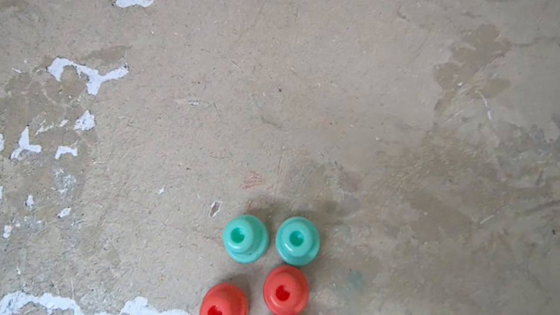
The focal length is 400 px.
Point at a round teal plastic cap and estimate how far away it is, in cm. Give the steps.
Location: (297, 235)
Edge pixels: (276, 241), (319, 241)
Size in the image = 319 − 276 = 43 px
Actual size ≈ 2.3 cm
Depth = focal length × actual size ÷ size in the image = 400 × 2.3 ÷ 43 = 21.4 cm
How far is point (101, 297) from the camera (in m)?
0.243
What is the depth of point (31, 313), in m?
0.243
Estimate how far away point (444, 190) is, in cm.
24.4
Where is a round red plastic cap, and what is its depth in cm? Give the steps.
Location: (285, 284)
Edge pixels: (263, 291), (308, 291)
Size in the image = 308 − 263 = 45 px
Actual size ≈ 2.4 cm
Depth = focal length × actual size ÷ size in the image = 400 × 2.4 ÷ 45 = 21.3 cm
